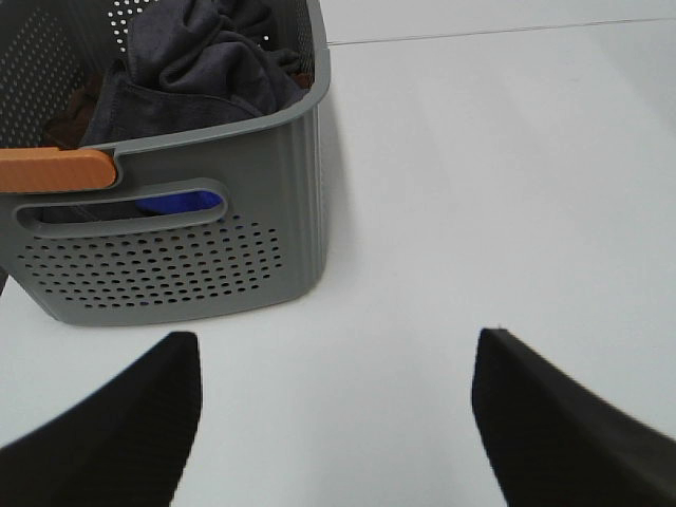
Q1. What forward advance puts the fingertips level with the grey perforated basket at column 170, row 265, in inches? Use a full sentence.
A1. The approach-axis offset between the TCP and the grey perforated basket at column 170, row 265 is 8.9 inches.

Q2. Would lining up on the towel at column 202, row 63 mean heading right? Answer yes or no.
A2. no

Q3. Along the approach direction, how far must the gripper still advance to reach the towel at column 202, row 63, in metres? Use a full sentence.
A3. The towel at column 202, row 63 lies ahead of the gripper tips, along the gripper axis, by 0.402 metres.

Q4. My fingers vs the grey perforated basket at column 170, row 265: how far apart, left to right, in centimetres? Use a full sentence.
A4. The sideways correction needed to align the end effector with the grey perforated basket at column 170, row 265 is 11.0 centimetres to the left.

